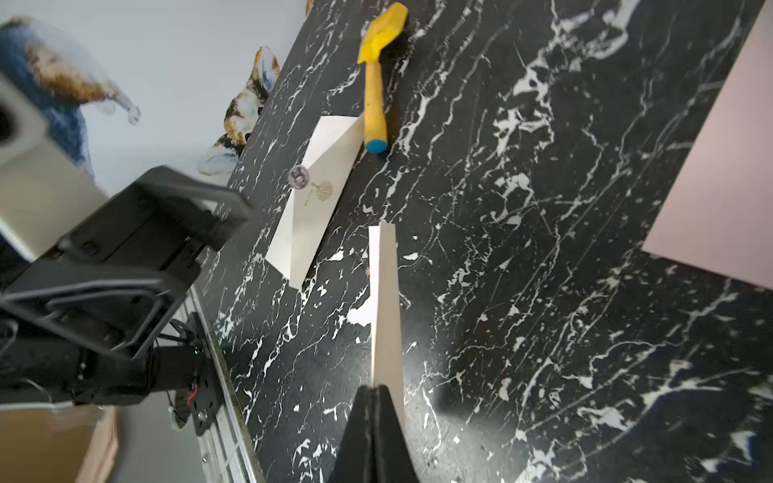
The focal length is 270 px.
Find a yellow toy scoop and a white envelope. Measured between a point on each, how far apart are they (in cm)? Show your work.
Yellow toy scoop: pixel (385, 27), depth ≈ 32.0 cm
White envelope: pixel (304, 208), depth ≈ 31.9 cm
Difference in the image plane ≈ 22.2 cm
Depth difference = 32.0 - 31.9 = 0.1 cm
Distance = √(difference in the image plane² + depth difference²) = √(22.2² + 0.1²) = 22.2 cm
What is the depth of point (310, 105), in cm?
43.8
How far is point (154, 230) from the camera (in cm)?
18.1
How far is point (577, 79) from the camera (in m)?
0.202
